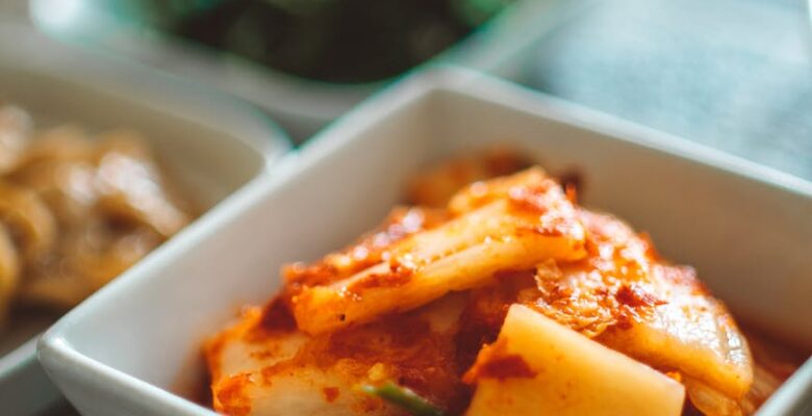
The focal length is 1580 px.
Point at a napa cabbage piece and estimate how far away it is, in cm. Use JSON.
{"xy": [454, 253], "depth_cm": 21.2}
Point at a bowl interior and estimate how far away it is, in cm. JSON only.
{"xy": [372, 181], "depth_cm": 26.3}
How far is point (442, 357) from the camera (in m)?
0.21
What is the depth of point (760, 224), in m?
0.24
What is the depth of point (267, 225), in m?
0.24
